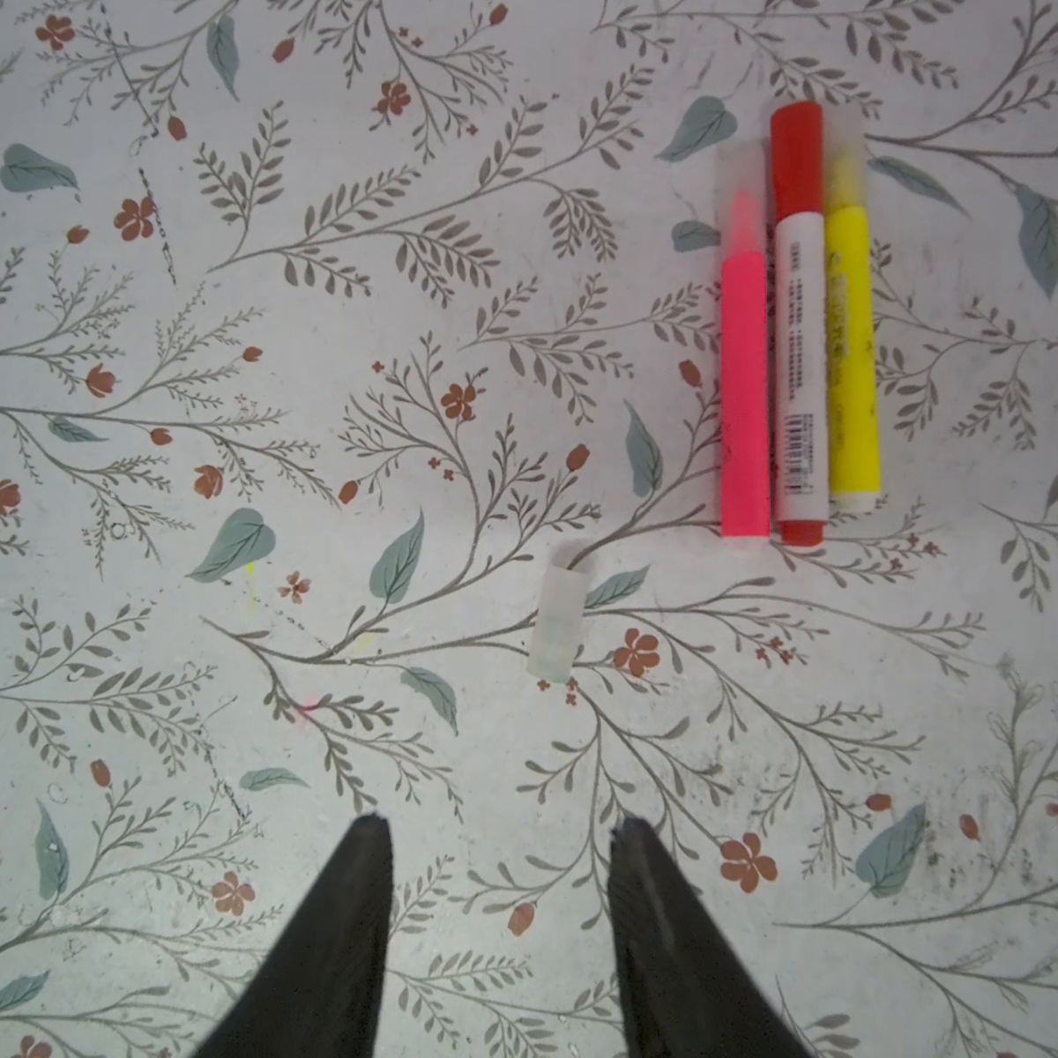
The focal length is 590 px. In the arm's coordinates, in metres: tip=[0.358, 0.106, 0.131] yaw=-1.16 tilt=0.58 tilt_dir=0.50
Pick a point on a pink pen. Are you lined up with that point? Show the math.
Pink pen: pixel (746, 428)
Going straight down, the gripper lands at: (516, 706)
Offset right in the picture ≈ 0.080 m
Offset up in the picture ≈ 0.089 m
Picture right, in the arm's axes = (cos(yaw), sin(yaw)) = (cos(-1.16), sin(-1.16)) = (0.399, -0.917)
Picture up, in the arm's axes = (-sin(yaw), cos(yaw)) = (0.917, 0.399)
Move = offset right * picture right + offset up * picture up = 0.080 * (0.399, -0.917) + 0.089 * (0.917, 0.399) = (0.114, -0.038) m
Goal = tip + move = (0.358, 0.106) + (0.114, -0.038) = (0.472, 0.068) m
Length of the move = sqrt(0.114^2 + (-0.038)^2) = 0.120 m
Lined up (within 0.02 m)? 0.120 >= 0.02, so no
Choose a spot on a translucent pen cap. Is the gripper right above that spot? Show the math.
Translucent pen cap: pixel (740, 156)
Going straight down, the gripper lands at: (516, 706)
Offset right in the picture ≈ 0.086 m
Offset up in the picture ≈ 0.188 m
Picture right, in the arm's axes = (cos(yaw), sin(yaw)) = (cos(-1.16), sin(-1.16)) = (0.399, -0.917)
Picture up, in the arm's axes = (-sin(yaw), cos(yaw)) = (0.917, 0.399)
Move = offset right * picture right + offset up * picture up = 0.086 * (0.399, -0.917) + 0.188 * (0.917, 0.399) = (0.207, -0.004) m
Goal = tip + move = (0.358, 0.106) + (0.207, -0.004) = (0.565, 0.102) m
Length of the move = sqrt(0.207^2 + (-0.004)^2) = 0.207 m
Lined up (within 0.02 m)? 0.207 >= 0.02, so no
